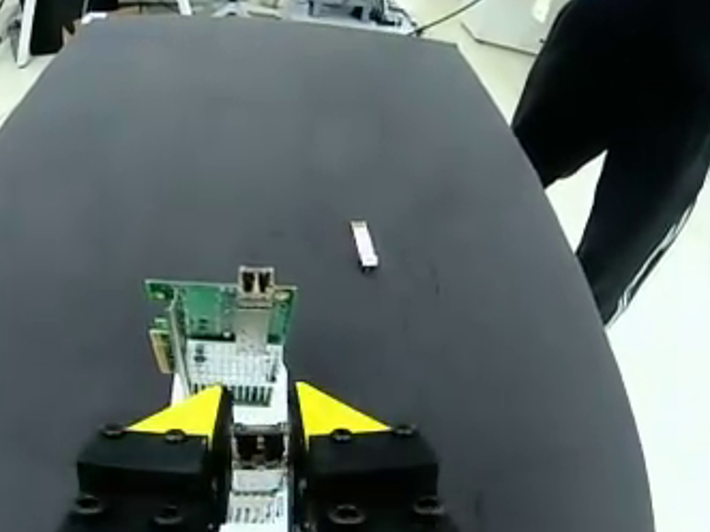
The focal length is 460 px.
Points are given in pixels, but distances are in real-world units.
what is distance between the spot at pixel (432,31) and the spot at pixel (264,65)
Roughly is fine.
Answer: Roughly 267 cm in a straight line.
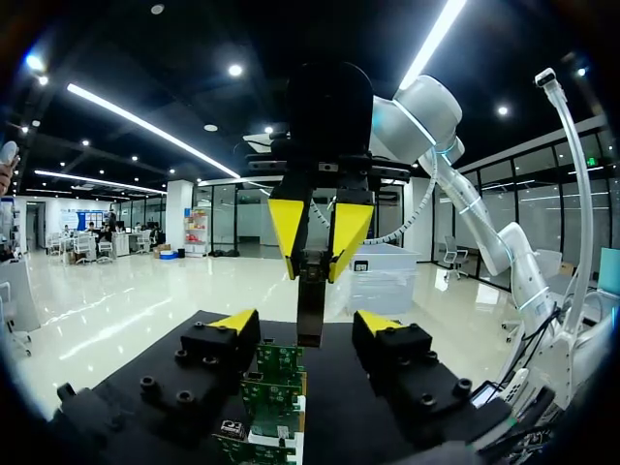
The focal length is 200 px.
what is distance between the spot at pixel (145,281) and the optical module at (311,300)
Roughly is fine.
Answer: Roughly 420 cm in a straight line.
